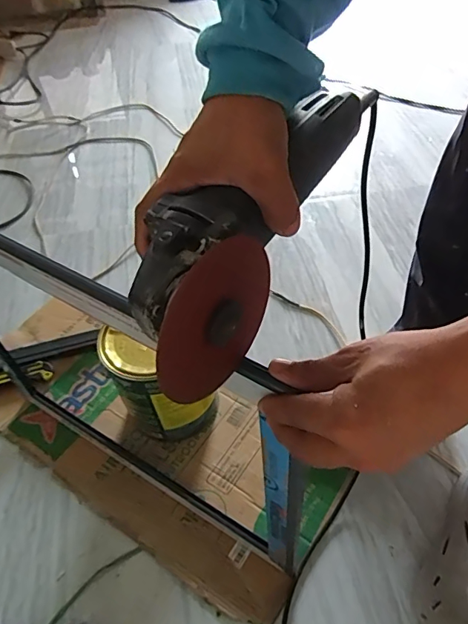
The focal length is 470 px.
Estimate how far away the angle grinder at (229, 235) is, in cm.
32.4
